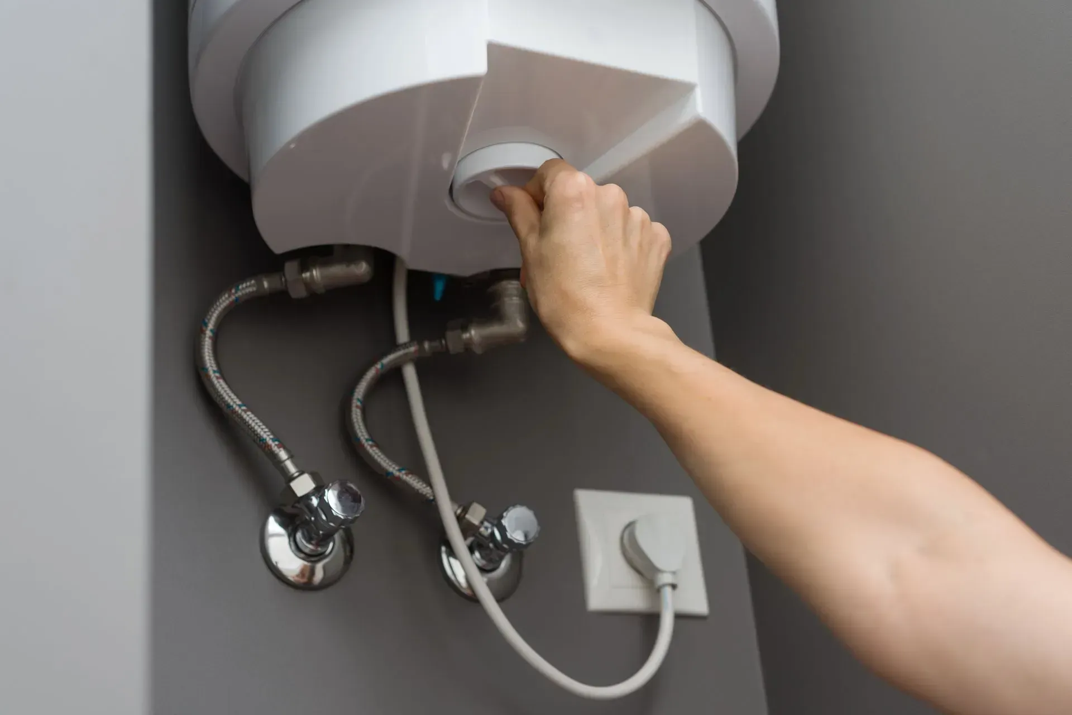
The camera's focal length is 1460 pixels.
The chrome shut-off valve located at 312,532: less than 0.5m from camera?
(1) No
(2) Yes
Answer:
(1) No
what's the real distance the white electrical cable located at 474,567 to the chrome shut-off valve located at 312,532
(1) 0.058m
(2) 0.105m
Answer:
(2) 0.105m
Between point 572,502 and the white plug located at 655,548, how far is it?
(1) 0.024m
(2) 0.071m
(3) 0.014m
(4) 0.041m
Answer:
(2) 0.071m
